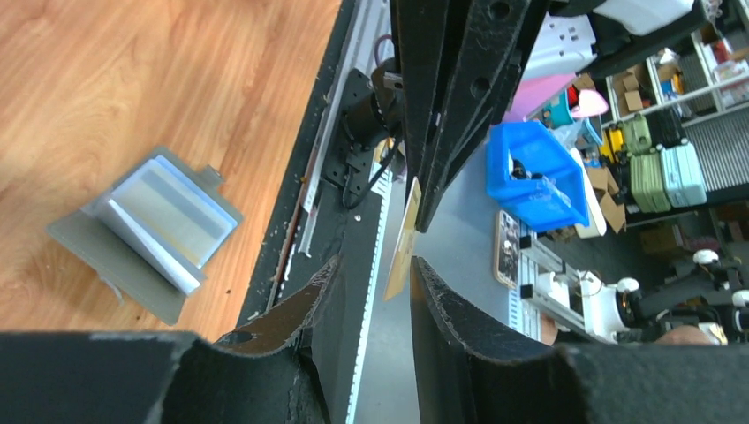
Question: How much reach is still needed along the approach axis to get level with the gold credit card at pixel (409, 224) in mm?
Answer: 45 mm

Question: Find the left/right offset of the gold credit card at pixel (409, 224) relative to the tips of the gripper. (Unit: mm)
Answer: Right by 16 mm

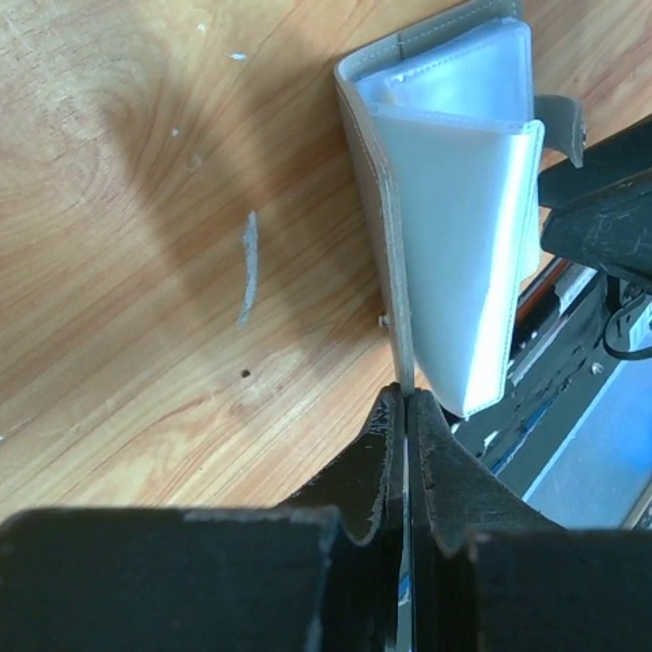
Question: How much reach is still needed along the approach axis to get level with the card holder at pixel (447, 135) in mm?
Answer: 49 mm

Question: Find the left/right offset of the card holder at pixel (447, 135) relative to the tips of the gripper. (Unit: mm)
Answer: Right by 10 mm

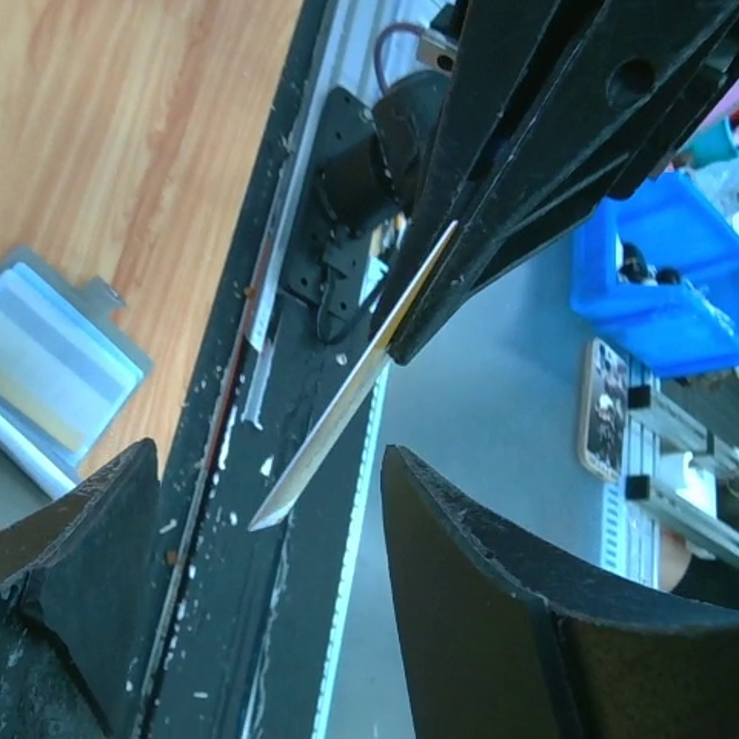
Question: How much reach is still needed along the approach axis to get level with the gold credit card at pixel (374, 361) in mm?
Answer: 34 mm

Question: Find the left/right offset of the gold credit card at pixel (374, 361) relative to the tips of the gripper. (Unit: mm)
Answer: Right by 28 mm

